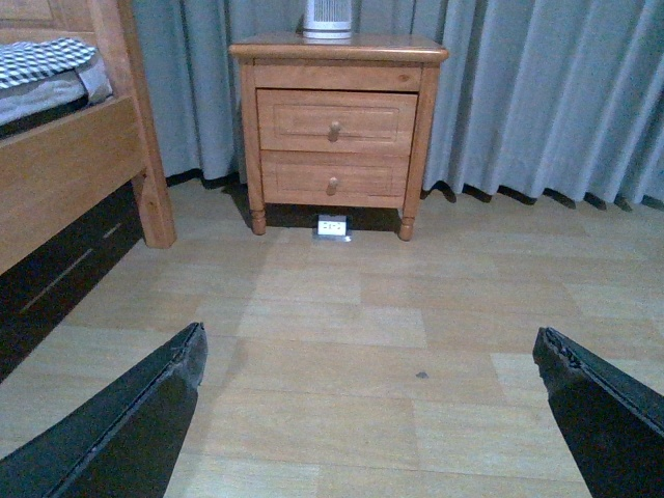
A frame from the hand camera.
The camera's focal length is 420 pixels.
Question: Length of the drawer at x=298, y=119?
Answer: 36.7 centimetres.

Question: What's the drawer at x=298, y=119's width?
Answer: 13.9 centimetres.

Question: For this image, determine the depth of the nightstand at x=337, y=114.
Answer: 97.5 centimetres.

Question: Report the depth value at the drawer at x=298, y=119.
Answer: 98.5 centimetres.

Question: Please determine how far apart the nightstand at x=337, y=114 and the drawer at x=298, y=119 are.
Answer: 9.5 centimetres.

